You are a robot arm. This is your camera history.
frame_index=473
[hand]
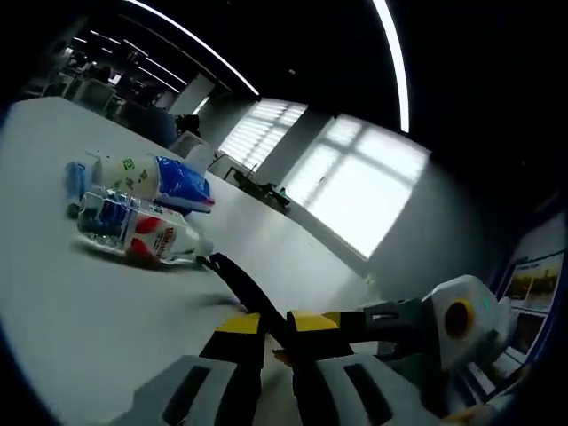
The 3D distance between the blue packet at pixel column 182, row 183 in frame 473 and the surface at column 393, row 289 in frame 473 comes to 222cm.
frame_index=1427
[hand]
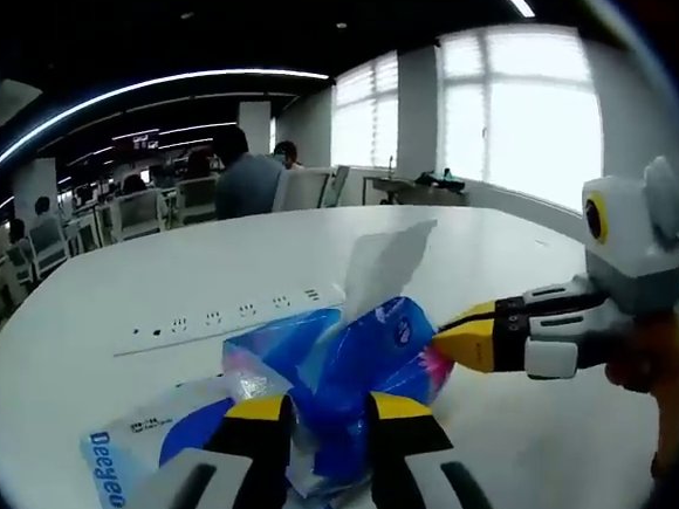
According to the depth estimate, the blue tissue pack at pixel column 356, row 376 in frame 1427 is 12cm from the camera.
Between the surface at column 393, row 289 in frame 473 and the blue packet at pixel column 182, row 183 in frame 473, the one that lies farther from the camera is the surface at column 393, row 289 in frame 473.
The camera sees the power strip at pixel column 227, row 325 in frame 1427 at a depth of 25cm.
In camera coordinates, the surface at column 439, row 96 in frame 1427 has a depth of 216cm.
